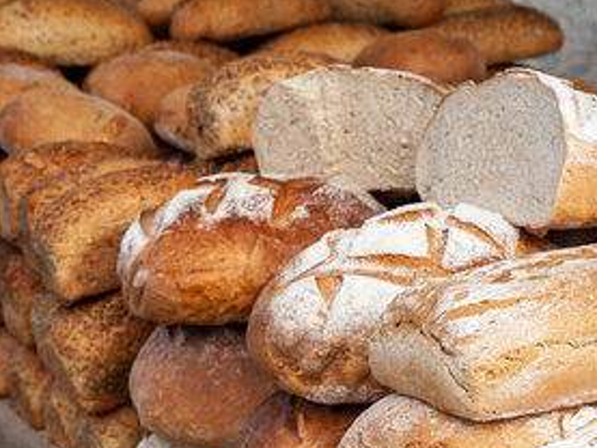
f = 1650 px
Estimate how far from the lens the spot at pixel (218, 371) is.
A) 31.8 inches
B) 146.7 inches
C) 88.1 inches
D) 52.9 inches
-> D
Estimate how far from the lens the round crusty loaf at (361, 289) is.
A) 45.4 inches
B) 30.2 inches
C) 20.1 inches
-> A
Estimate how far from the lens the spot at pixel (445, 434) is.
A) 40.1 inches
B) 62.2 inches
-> A
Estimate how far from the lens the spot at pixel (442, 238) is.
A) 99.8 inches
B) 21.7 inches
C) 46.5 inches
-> C
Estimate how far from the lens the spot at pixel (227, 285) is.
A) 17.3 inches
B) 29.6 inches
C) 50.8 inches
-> C
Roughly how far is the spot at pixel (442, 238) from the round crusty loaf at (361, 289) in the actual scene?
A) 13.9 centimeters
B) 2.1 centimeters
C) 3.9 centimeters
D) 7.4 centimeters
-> D
